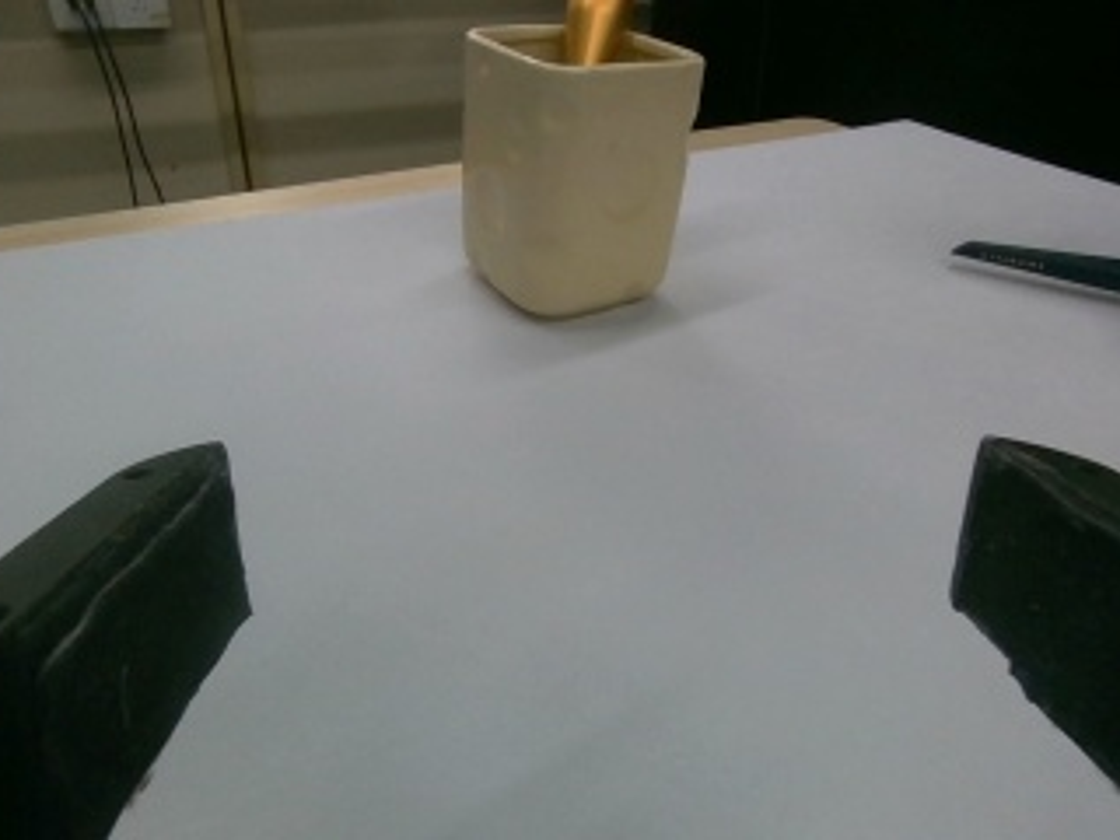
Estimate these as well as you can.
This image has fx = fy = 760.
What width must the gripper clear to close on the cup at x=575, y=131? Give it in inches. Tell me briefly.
The cup at x=575, y=131 measures 3.9 inches across.

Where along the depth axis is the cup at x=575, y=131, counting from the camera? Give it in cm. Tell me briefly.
Measured from the camera, the cup at x=575, y=131 is 28.9 centimeters away.

